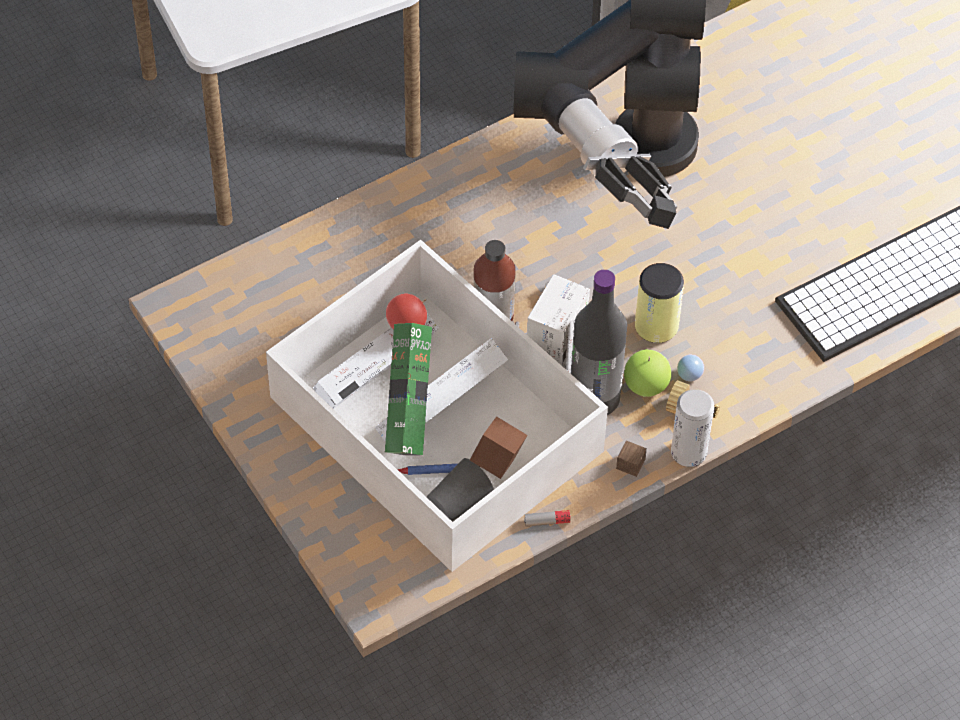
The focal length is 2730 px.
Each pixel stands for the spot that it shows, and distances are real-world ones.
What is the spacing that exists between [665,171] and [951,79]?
0.51 metres

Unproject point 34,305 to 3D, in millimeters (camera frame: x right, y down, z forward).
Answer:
(-801, -98, 4909)

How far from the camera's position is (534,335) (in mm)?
3958

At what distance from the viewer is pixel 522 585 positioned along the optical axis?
4.60 meters

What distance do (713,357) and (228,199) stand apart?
3.996ft

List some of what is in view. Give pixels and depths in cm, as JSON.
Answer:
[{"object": "can", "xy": [692, 427], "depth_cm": 388.9}, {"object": "box", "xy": [458, 380], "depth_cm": 394.6}]

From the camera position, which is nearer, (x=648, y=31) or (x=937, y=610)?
(x=648, y=31)

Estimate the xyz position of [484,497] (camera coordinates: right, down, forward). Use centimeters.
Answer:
(0.6, 19.6, 389.9)

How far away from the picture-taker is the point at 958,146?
432.1 centimetres

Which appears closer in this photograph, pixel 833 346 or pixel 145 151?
pixel 833 346

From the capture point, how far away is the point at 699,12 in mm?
4070

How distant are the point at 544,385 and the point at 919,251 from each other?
2.103ft

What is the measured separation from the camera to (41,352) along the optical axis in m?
4.85

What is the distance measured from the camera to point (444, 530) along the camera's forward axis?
3.81 metres

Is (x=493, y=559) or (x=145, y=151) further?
(x=145, y=151)

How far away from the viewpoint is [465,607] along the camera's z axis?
4574mm

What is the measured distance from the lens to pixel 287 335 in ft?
13.47

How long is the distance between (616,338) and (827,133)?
0.67m
